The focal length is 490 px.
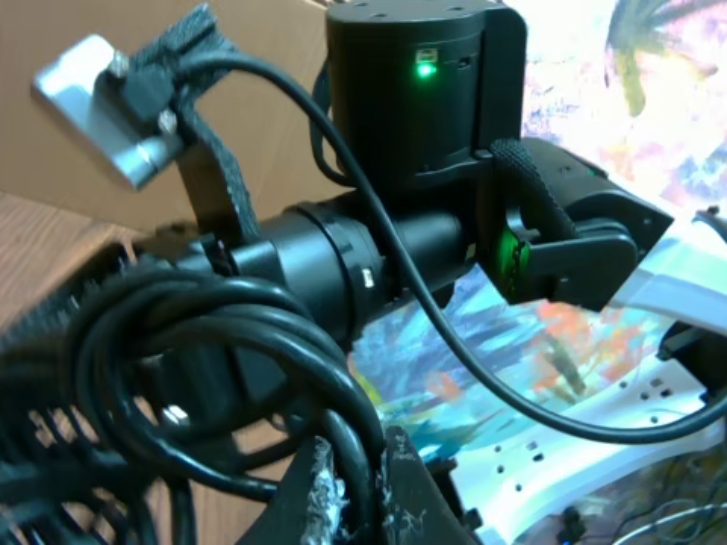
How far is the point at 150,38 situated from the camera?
661mm

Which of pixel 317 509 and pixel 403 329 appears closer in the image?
pixel 317 509

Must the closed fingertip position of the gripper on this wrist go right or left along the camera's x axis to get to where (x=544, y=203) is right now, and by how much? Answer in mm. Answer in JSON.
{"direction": "right", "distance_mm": 73}

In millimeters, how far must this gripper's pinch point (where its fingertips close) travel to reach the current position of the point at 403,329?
912

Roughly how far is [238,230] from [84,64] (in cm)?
6.4

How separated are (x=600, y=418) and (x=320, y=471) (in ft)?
1.165

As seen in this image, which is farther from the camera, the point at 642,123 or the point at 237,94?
the point at 642,123

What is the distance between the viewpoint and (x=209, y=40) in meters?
0.156

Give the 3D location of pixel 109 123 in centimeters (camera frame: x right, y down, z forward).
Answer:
(-7.5, -4.4, 14.6)

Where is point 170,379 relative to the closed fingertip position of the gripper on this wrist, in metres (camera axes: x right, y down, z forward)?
(-0.055, -0.004, 0.043)

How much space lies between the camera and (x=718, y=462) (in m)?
1.060

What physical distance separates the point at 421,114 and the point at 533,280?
0.277ft

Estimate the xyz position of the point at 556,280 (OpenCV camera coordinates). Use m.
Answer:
(0.082, 0.004, 0.208)

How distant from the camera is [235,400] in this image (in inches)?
5.74

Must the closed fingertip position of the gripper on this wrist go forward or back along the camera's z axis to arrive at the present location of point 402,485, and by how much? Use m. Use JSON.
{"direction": "back", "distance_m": 0.025}

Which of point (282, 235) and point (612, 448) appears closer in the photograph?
point (282, 235)

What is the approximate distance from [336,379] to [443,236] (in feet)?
0.418

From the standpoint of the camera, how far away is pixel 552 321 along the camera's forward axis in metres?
1.043

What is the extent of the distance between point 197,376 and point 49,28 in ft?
2.315

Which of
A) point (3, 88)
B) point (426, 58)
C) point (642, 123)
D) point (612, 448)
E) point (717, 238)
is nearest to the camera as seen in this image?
point (426, 58)

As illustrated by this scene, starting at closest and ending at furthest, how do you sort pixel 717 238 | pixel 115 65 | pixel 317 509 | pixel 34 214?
pixel 317 509, pixel 115 65, pixel 717 238, pixel 34 214

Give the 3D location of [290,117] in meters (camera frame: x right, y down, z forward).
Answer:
(-0.110, -0.233, 0.742)

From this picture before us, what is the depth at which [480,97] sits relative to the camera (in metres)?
0.184

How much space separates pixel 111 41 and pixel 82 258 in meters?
0.294

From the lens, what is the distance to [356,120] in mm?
179

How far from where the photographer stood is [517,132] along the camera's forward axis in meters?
0.199

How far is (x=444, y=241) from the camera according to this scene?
207 millimetres
